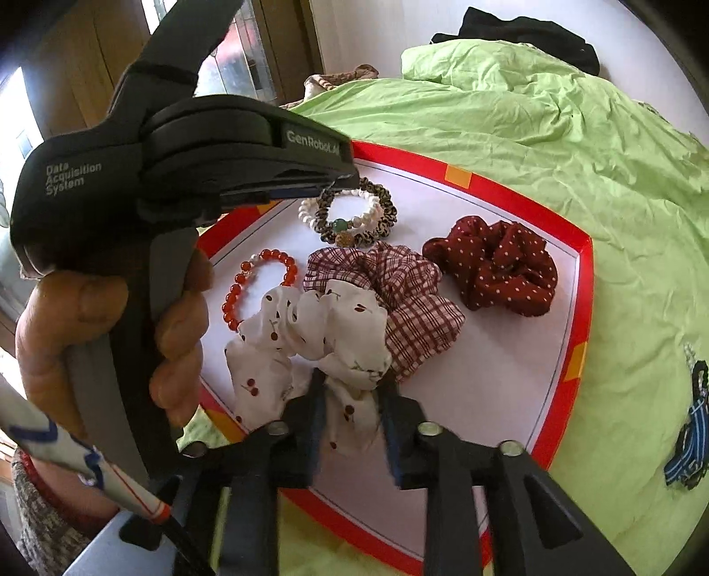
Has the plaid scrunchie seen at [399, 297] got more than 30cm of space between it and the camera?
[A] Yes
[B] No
B

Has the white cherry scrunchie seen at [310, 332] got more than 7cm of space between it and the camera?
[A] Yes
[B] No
A

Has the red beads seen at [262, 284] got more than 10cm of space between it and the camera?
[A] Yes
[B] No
A

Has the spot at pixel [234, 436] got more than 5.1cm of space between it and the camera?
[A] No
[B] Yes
B

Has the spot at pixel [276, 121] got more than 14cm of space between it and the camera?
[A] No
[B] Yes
A

